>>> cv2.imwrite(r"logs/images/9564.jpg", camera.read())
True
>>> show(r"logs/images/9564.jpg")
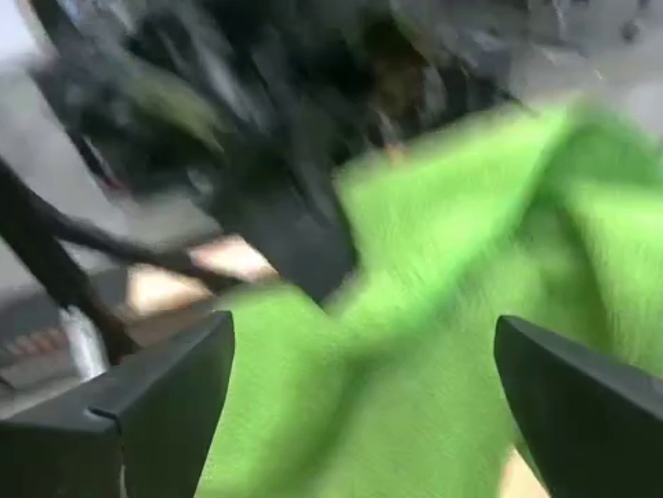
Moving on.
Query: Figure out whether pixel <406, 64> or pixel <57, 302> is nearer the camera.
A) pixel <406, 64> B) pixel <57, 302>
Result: A
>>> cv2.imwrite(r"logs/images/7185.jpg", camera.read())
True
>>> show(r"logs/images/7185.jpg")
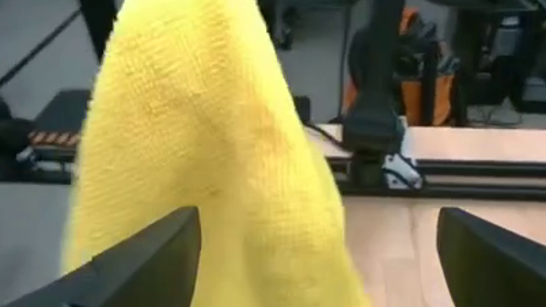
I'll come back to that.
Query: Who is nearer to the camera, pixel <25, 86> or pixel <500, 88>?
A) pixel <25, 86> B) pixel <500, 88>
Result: B
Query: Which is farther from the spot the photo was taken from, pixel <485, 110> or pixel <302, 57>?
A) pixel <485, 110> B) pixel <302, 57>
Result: B
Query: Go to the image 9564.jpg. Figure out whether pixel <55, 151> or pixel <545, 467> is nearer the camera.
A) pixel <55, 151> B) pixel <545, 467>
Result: B
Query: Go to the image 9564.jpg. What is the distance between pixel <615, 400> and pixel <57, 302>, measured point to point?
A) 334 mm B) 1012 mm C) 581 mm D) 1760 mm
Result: C
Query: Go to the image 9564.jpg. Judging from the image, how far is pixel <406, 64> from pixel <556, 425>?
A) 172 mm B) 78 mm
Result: A
